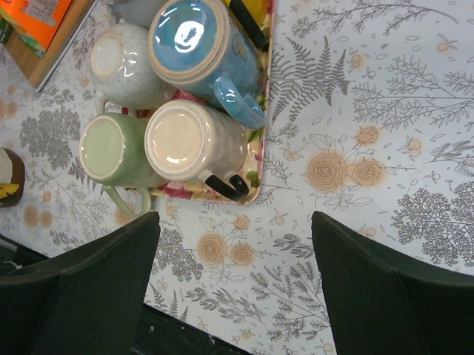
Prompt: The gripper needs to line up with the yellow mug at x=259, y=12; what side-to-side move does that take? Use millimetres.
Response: 26 millimetres to the right to line up with the yellow mug at x=259, y=12.

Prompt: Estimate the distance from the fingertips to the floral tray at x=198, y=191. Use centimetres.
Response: About 23 centimetres from the floral tray at x=198, y=191.

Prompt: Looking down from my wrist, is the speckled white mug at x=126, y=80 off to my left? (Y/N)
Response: Y.

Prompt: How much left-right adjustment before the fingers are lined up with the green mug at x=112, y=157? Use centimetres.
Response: Close to 13 centimetres to the left.

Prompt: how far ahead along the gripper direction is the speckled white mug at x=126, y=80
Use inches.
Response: 8 inches forward.

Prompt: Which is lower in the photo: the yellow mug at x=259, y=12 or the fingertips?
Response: The fingertips are lower in the photo.

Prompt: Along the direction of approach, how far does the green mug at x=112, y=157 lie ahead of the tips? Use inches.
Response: That'd be 5 inches.

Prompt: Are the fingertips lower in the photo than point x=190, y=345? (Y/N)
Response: N.

